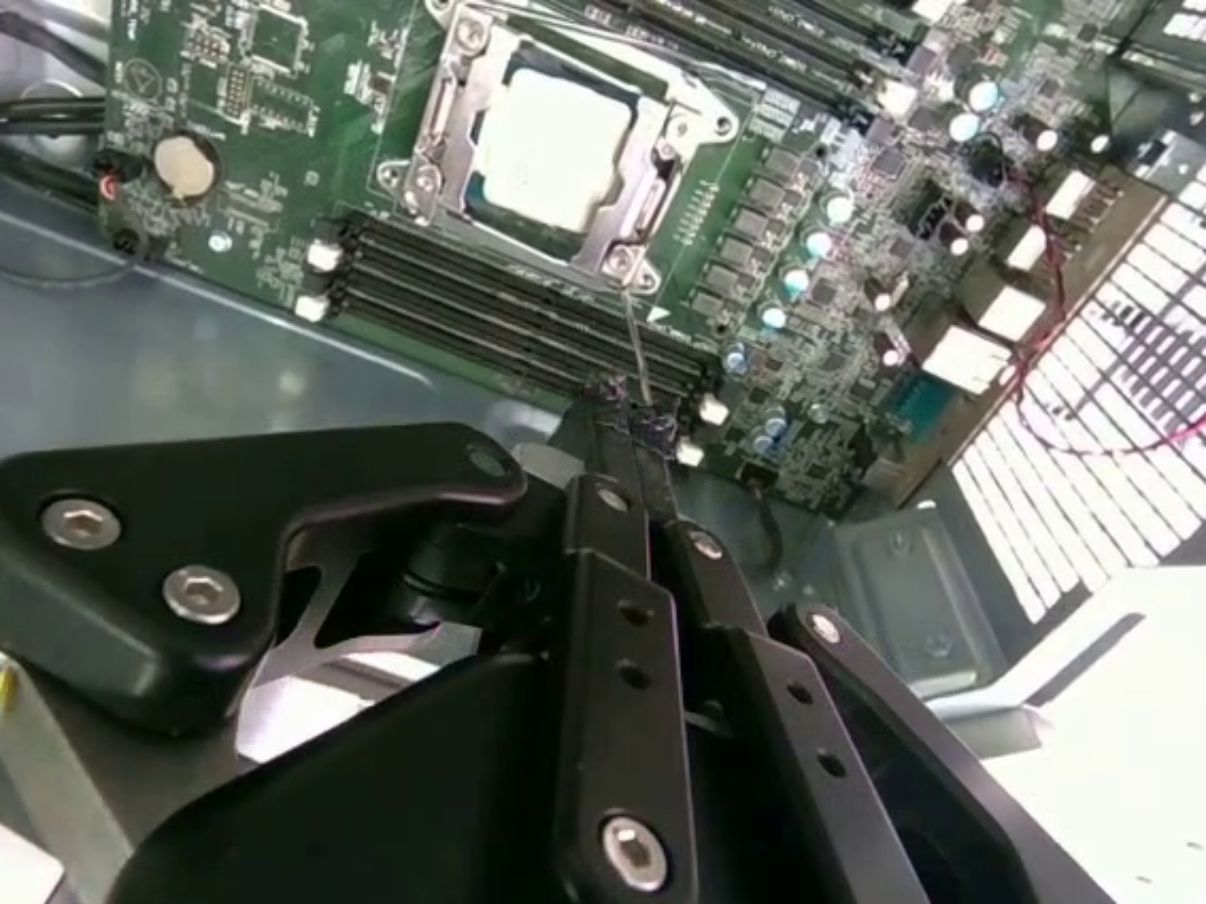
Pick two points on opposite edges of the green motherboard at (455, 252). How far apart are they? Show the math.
Real span ≈ 29.8 cm
Edge pixels: (143, 252), (998, 252)
Span in pixels = 998 − 143 = 855 px
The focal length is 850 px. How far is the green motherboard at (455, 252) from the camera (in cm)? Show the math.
Distance from the camera = focal length × real span ÷ span in pixels = 850 × 29.8 ÷ 855 = 29.6 cm
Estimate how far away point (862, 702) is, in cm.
10.5
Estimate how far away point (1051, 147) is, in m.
0.256
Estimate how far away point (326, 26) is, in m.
0.258
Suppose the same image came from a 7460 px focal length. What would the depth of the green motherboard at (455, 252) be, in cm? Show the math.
Distance from the camera = focal length × real span ÷ span in pixels = 7460 × 29.8 ÷ 855 = 260.0 cm
